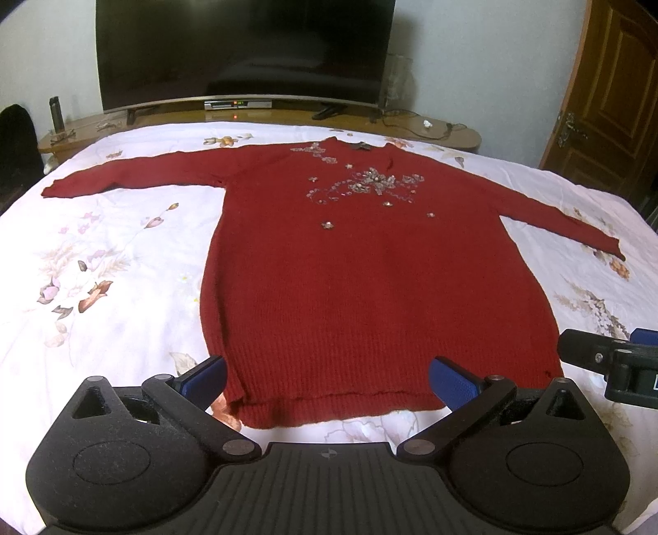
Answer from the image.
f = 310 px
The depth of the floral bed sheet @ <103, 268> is 28.6 cm.
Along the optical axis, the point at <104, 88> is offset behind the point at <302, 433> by 65.1 cm.
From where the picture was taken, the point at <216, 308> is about 25.1 cm away.
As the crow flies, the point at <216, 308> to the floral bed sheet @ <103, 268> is 17.1 cm.
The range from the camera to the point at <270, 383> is 22.1 cm.
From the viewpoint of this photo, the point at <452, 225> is 41.5 cm away.
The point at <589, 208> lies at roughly 62.4 cm from the camera.
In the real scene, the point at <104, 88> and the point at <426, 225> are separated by 138.1 cm, point to point.
